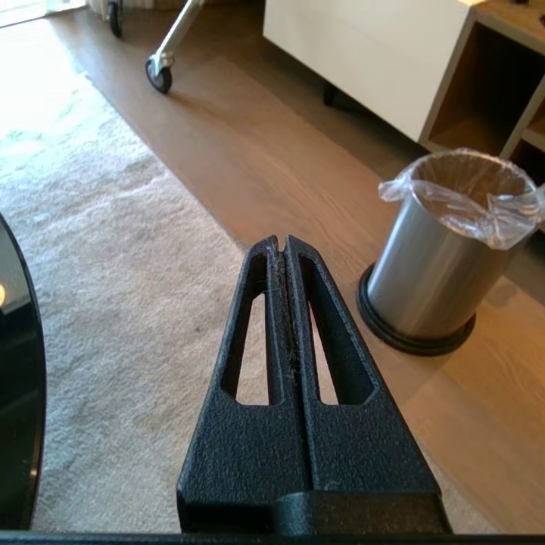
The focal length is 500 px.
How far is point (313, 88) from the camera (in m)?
1.46
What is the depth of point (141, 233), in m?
1.07
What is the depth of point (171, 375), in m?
0.86
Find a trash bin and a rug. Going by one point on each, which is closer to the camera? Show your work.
Trash bin: at (431, 256), depth ~ 75.0 cm
Rug: at (132, 254), depth ~ 103.1 cm
Compare the depths: 75.0 < 103.1
Answer: trash bin
